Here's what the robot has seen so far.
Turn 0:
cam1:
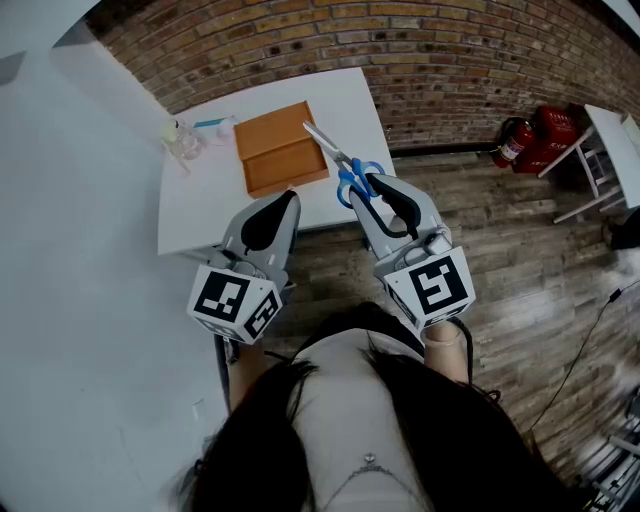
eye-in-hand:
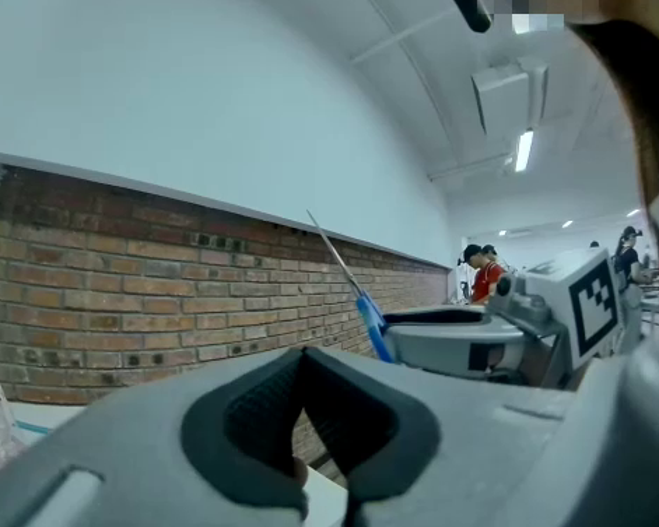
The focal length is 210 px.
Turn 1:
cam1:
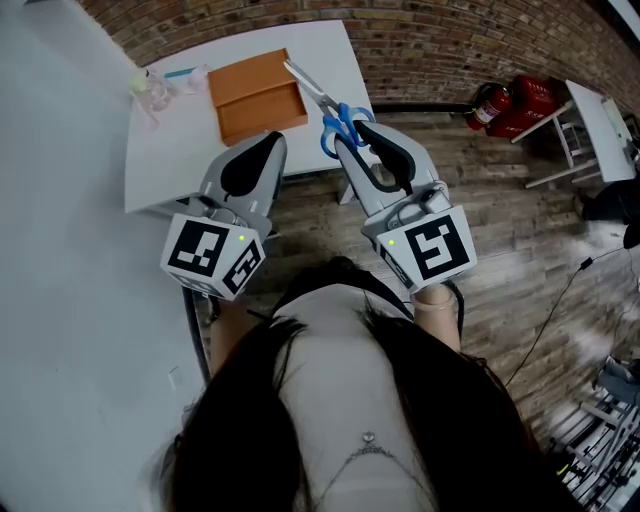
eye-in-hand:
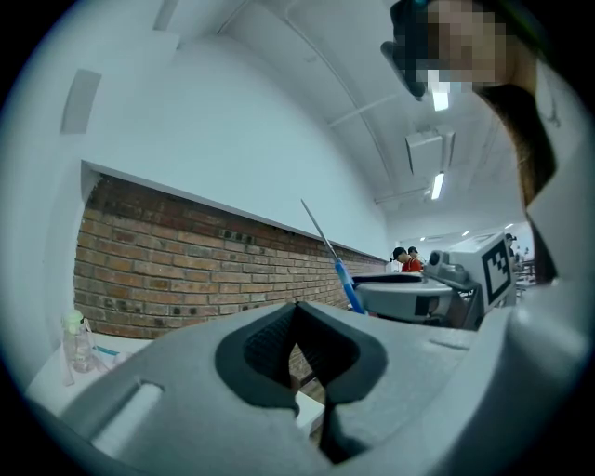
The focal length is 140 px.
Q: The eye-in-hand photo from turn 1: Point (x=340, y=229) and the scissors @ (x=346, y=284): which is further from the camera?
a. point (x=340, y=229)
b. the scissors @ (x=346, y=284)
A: a
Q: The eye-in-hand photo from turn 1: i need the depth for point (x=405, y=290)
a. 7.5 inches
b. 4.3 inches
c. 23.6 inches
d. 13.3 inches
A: b
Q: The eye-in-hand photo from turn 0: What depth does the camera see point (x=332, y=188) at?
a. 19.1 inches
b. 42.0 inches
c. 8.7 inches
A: b
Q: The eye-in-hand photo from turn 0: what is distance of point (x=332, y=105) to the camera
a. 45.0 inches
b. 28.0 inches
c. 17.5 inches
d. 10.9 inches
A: a
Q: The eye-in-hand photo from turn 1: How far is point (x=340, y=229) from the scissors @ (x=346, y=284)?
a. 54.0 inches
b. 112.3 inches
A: a
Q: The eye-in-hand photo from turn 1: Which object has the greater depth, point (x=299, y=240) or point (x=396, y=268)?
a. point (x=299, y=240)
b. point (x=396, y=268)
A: b
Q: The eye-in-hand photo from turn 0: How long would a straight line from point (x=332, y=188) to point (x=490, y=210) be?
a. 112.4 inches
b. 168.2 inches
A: b
